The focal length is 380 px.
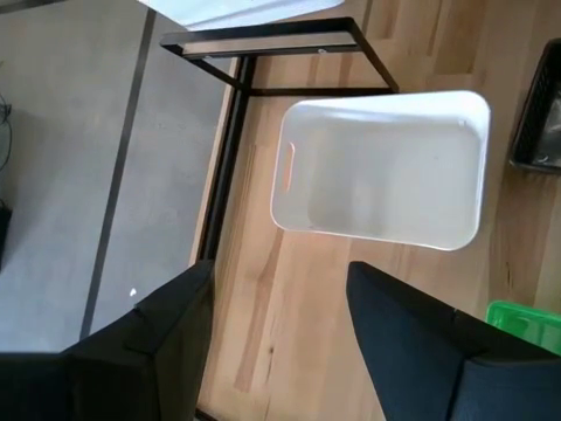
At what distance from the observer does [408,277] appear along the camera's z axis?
0.415m

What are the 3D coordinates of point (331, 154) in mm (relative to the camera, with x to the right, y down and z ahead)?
(61, -68, 471)

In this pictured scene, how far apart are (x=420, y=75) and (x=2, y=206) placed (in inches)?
115.91

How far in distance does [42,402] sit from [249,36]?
0.367 m

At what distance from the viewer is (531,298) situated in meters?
0.365

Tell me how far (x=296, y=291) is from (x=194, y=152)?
1.398 meters

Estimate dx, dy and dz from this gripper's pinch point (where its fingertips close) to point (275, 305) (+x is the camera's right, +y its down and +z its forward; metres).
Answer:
(-0.010, 0.101, 0.372)

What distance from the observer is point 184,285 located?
0.085 meters

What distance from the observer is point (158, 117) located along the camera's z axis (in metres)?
1.894

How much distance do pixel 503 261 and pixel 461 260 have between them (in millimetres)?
36

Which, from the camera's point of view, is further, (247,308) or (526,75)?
(247,308)

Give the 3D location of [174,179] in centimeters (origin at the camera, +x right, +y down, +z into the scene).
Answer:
(-51.0, -14.9, 179.0)

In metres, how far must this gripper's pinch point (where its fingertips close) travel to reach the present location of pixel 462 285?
0.339

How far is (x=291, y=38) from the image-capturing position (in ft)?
1.119

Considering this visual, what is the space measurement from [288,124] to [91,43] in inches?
93.06

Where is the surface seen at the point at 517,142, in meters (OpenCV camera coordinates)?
(0.206, -0.060, 0.344)

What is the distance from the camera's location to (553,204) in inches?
14.45

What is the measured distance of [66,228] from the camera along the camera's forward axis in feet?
7.024

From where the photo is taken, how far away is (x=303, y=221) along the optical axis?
0.476 metres

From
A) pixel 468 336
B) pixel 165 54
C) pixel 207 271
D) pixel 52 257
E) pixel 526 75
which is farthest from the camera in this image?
pixel 52 257

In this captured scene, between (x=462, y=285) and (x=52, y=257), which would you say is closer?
(x=462, y=285)

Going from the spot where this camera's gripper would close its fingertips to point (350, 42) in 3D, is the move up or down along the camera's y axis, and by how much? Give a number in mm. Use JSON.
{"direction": "up", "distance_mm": 160}

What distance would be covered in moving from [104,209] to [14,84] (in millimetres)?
1483

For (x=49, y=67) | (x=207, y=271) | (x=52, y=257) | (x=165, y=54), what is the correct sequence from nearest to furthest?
(x=207, y=271), (x=165, y=54), (x=52, y=257), (x=49, y=67)

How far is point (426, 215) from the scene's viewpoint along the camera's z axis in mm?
413

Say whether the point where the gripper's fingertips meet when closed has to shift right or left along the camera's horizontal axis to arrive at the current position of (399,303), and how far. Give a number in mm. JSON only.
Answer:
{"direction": "right", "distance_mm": 22}

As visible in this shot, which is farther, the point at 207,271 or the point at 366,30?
the point at 366,30
